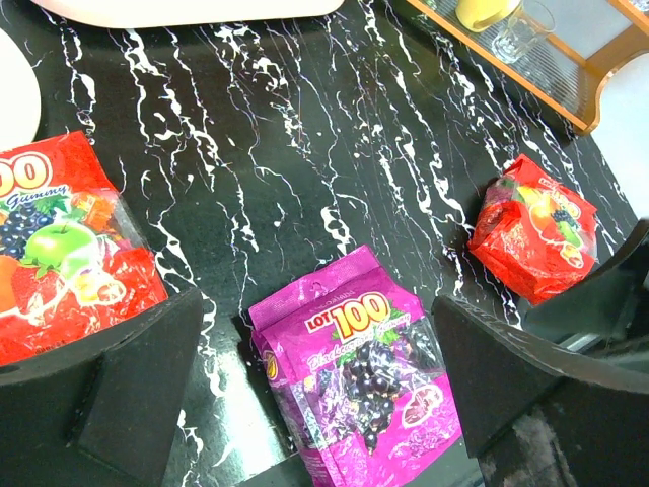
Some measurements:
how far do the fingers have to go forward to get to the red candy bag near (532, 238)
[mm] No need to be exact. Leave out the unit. 215
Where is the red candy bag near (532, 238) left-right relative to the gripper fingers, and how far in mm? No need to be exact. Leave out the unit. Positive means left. -235
